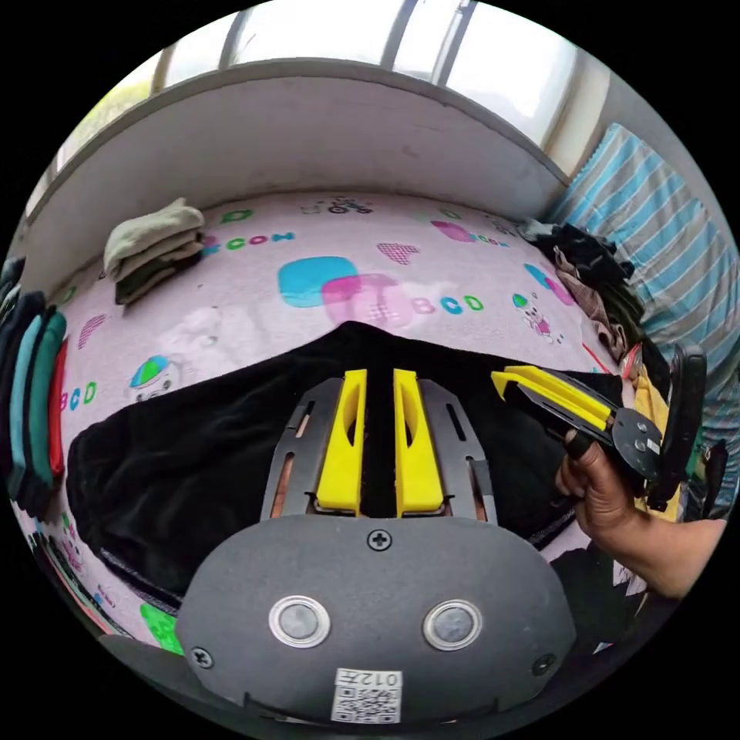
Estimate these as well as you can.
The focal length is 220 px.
Check whether the distance from the camera to the surface at [381, 510] exceeds 0.1 meters. Return a boolean.
True
For this image, determine the depth of the surface at [490, 352]. Give it in m.
0.33
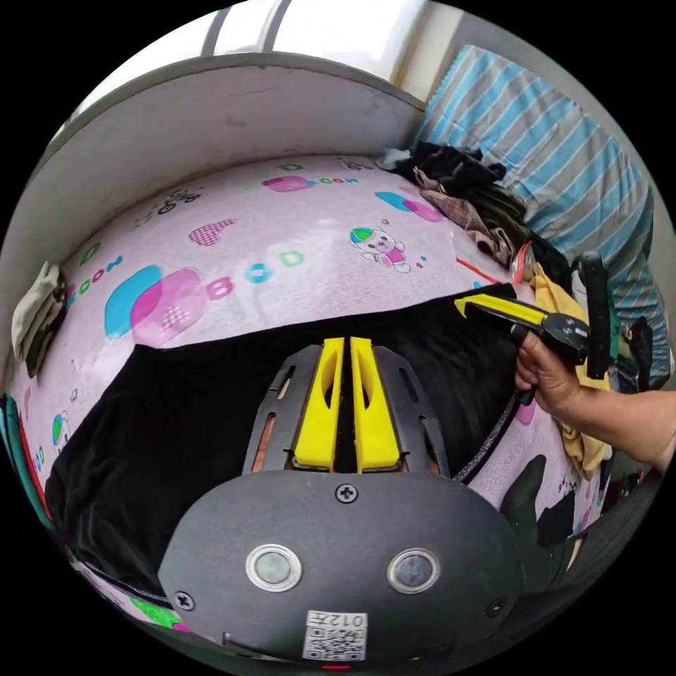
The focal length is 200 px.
Check whether the distance from the camera to the surface at [177, 341] exceeds 0.4 meters. Return a boolean.
False
For this image, determine the depth of the surface at [185, 359]. Give it in m.
0.17
